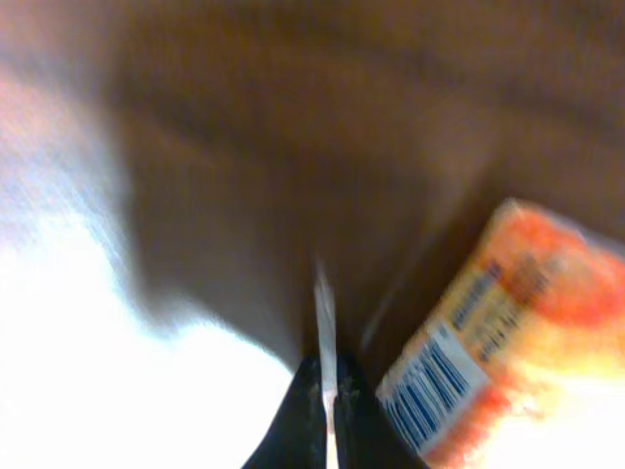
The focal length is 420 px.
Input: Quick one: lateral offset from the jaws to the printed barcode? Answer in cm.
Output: Right by 2.2 centimetres
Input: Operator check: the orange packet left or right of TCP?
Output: Right
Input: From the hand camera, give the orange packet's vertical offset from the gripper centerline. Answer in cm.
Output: Up by 1.8 centimetres
